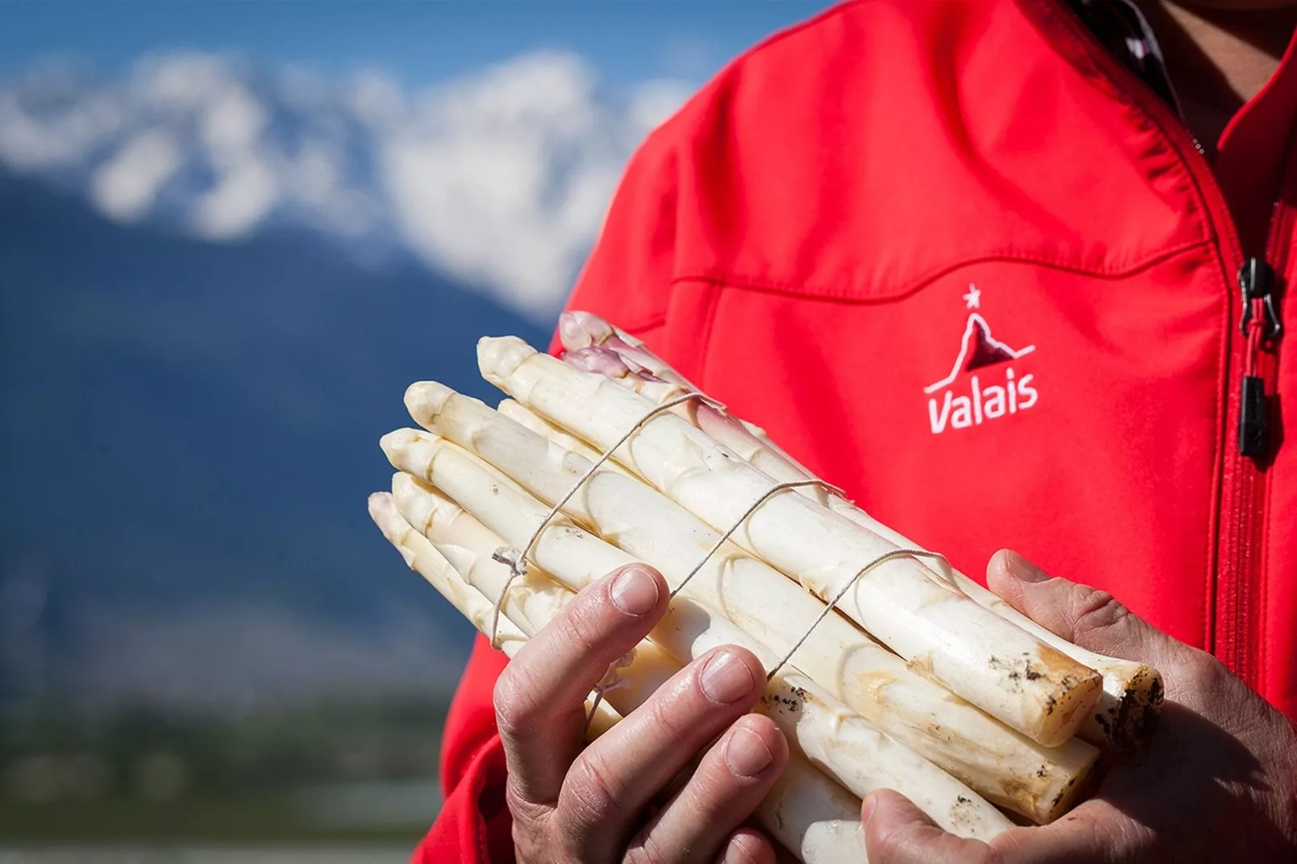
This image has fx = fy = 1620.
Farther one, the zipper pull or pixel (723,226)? pixel (723,226)
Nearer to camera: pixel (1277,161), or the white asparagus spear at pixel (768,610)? the white asparagus spear at pixel (768,610)
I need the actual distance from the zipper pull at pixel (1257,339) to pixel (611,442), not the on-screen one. 7.9 inches
